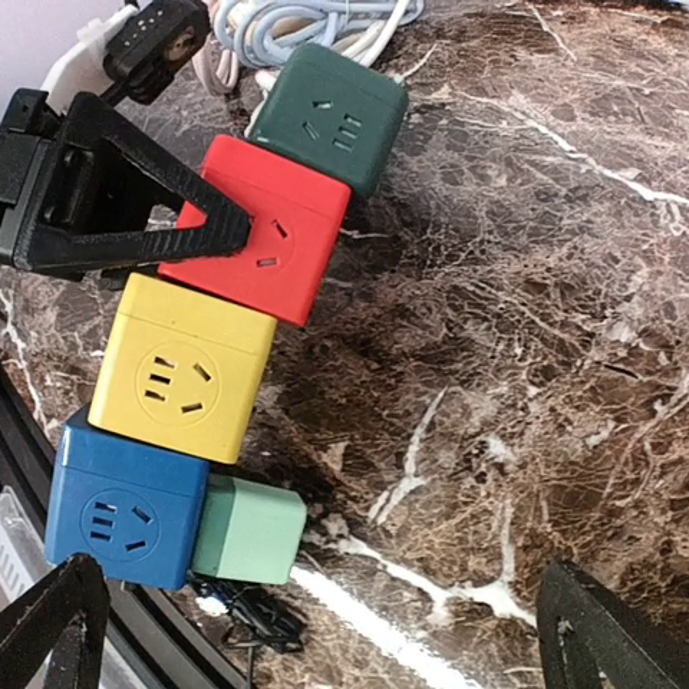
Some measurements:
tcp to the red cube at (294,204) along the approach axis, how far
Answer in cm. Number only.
12.3
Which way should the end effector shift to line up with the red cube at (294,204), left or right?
left
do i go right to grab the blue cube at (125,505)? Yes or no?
No
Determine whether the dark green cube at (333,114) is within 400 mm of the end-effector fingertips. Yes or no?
Yes
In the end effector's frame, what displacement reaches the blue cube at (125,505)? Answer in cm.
7.6 left, 3.7 down and 6.0 forward
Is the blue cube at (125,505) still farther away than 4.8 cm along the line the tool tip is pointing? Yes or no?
Yes
